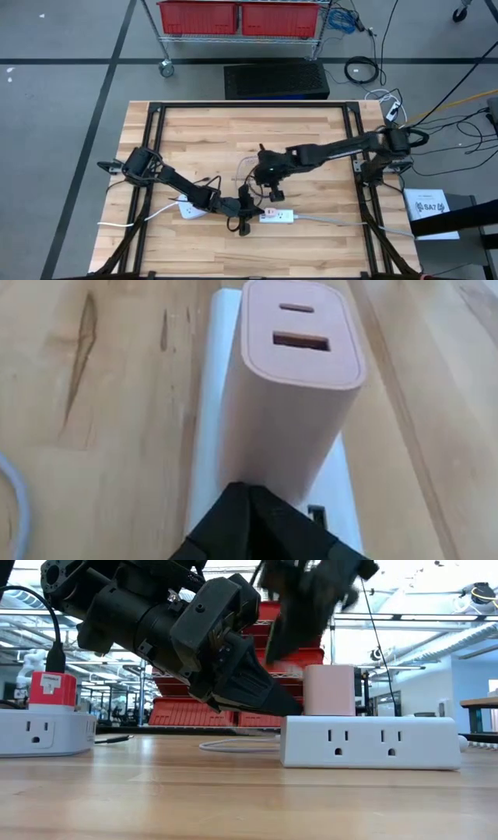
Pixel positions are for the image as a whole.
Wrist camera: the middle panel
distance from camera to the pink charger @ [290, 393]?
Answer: Approx. 0.088 m
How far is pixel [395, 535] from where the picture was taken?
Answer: Approx. 0.172 m
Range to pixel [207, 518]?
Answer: Approx. 0.083 m
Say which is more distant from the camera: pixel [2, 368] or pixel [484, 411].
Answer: Pixel [484, 411]
